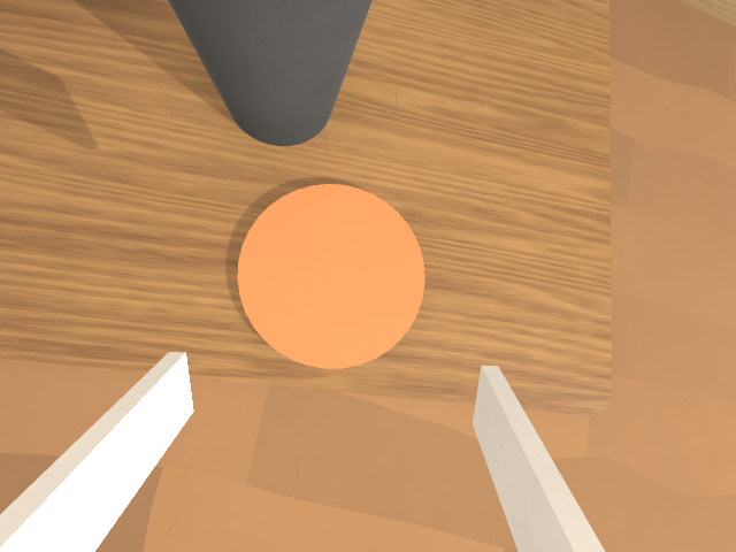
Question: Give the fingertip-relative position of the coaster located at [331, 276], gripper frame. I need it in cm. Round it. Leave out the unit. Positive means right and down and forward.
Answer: -1, -1, +9

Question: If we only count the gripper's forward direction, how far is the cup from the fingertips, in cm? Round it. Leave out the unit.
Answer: 5

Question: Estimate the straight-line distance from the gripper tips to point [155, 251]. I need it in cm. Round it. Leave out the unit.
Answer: 13

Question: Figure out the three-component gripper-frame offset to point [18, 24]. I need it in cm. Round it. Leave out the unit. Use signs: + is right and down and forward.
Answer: -18, -13, +13

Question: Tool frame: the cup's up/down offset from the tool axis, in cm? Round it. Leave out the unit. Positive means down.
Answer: -10

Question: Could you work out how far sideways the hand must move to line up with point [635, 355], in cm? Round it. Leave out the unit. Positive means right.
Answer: +18

